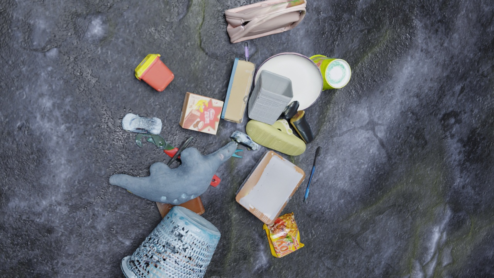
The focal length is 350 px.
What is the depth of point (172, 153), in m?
0.994
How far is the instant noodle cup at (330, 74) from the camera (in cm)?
102.3
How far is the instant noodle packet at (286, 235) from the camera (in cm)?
112.5
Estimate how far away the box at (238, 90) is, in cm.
97.3
